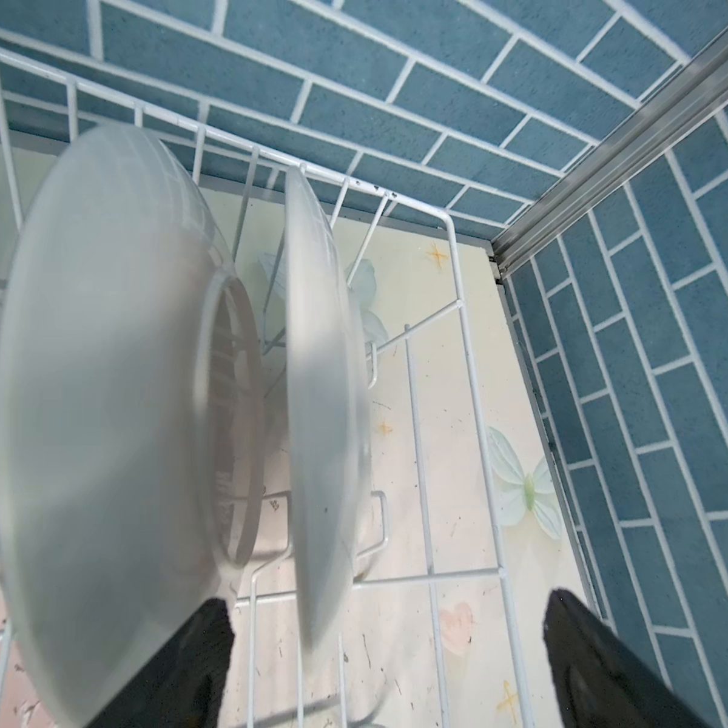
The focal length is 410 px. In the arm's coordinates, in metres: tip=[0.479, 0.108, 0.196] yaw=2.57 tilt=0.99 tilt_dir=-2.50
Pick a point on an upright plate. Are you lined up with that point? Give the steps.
Upright plate: at (326, 411)
Spot straight below the gripper: (336, 610)
Error right in the image ≈ -0.016 m
Error up in the image ≈ 0.045 m
Image right, in the arm's axes = (cos(yaw), sin(yaw)) = (cos(2.57), sin(2.57)) = (-0.841, 0.541)
Image up, in the arm's axes = (-sin(yaw), cos(yaw)) = (-0.541, -0.841)
Move = error right × image right + error up × image up = -0.016 × (-0.841, 0.541) + 0.045 × (-0.541, -0.841) = (-0.011, -0.047) m
New position = tip + move = (0.479, 0.108) + (-0.011, -0.047) = (0.468, 0.061) m
Length of the move = √((-0.011)² + (-0.047)²) = 0.048 m
Lined up (within 0.02 m)? 0.048 ≥ 0.02, so no
